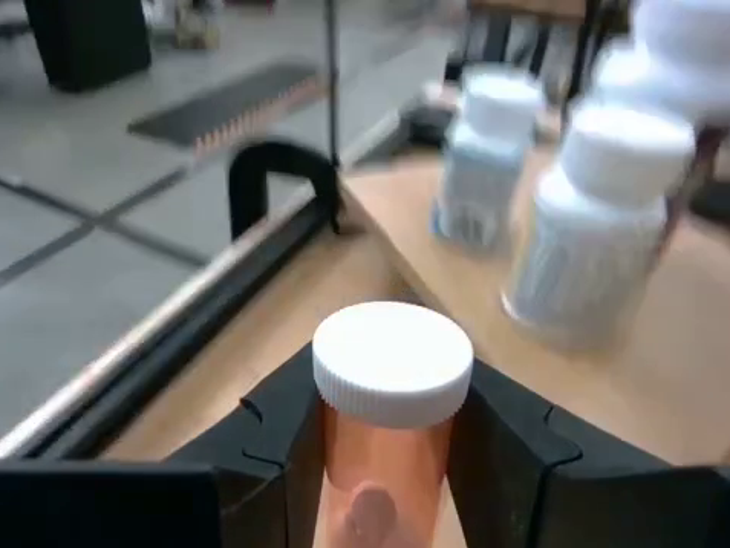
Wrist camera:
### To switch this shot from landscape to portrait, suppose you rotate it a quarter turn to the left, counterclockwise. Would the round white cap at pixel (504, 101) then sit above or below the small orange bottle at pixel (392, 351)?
above

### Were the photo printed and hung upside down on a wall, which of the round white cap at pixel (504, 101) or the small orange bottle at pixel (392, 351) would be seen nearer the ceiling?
the small orange bottle

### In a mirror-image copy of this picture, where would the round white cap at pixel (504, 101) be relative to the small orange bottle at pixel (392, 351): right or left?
left

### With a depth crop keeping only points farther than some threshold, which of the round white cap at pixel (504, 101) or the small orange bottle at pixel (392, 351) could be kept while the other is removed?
the round white cap

